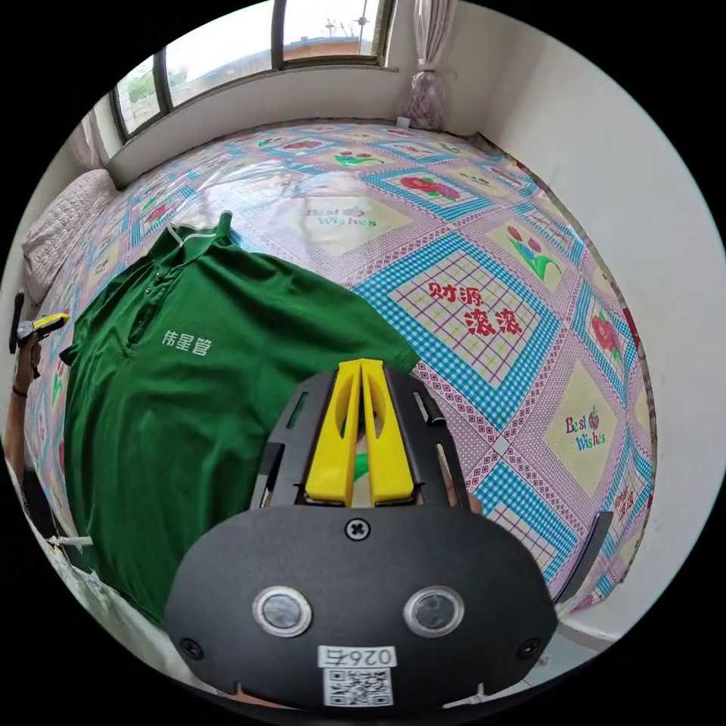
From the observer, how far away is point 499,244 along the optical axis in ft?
1.14

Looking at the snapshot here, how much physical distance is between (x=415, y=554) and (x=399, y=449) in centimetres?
3.7

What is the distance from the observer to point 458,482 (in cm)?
6.1

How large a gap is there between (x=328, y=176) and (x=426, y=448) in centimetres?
61.8

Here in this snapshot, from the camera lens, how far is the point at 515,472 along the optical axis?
0.675ft

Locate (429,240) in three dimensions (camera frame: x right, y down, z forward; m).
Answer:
(0.113, -0.223, 0.327)

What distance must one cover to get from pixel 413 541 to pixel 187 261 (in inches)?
17.93

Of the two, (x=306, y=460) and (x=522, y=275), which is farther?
(x=522, y=275)

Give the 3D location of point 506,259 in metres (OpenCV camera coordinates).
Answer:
(0.277, -0.213, 0.333)

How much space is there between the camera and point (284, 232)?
0.32m

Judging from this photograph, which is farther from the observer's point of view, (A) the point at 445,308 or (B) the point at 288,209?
(B) the point at 288,209

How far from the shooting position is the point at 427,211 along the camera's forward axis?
0.36 m

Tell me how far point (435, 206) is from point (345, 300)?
343 millimetres

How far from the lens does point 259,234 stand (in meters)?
0.32

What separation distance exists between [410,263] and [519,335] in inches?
7.97

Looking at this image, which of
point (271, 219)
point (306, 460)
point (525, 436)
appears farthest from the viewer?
point (271, 219)

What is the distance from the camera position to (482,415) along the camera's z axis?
0.752ft

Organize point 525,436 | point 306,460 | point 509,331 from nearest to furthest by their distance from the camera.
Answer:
1. point 306,460
2. point 525,436
3. point 509,331

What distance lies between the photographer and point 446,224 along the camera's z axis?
1.145 feet

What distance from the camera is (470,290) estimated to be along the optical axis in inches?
11.56

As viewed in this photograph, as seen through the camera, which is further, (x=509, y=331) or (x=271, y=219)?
(x=271, y=219)

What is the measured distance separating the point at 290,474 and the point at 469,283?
0.34 meters

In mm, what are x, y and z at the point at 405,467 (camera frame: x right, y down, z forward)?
(13, 33, 66)
